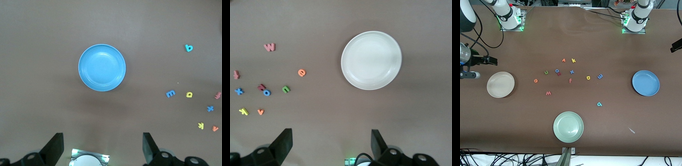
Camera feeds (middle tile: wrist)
### How far should the hand move laterally to line up with the beige plate at pixel [371, 60], in centimetres? Leave out the unit. Positive means right.
+11.5

### How far should the end effector advance along its axis to be level with the beige plate at pixel [371, 60], in centimetres? Leave out the unit.
31.0

